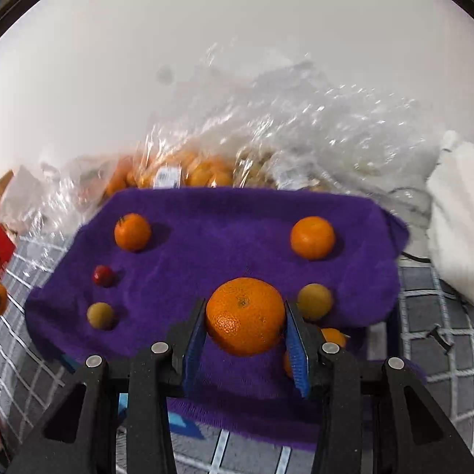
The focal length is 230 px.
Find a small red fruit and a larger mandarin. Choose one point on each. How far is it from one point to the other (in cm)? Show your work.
Small red fruit: pixel (103, 275), depth ≈ 19.7 cm
Larger mandarin: pixel (245, 315), depth ≈ 9.7 cm
Offset in the image plane ≈ 14.5 cm
Depth offset = 19.7 - 9.7 = 10.0 cm
Total distance = √(offset in the image plane² + depth offset²) = √(14.5² + 10.0²) = 17.6 cm
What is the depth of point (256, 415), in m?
0.115
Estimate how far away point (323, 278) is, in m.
0.182
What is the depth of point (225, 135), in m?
0.302
